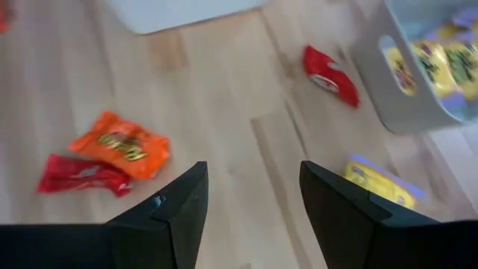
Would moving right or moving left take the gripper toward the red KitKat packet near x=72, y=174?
left
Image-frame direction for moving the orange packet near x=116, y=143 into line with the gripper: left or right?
right
